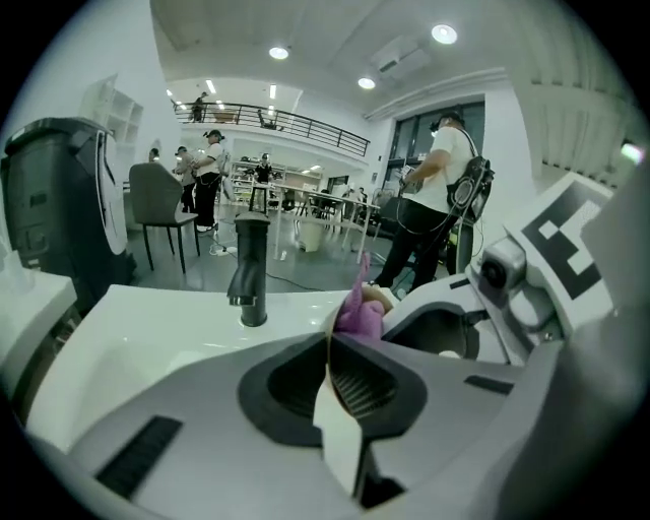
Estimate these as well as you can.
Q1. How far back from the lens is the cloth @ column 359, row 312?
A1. around 136 mm

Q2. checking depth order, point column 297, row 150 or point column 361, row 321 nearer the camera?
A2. point column 361, row 321

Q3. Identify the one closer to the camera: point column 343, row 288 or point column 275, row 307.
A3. point column 275, row 307

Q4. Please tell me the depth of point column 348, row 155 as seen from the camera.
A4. around 4521 mm

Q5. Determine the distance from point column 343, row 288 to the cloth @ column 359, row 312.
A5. around 1149 mm

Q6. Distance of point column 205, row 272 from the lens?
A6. around 1011 mm

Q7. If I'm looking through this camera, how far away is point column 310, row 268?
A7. around 1456 mm

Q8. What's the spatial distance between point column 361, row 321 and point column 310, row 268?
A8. around 1337 mm

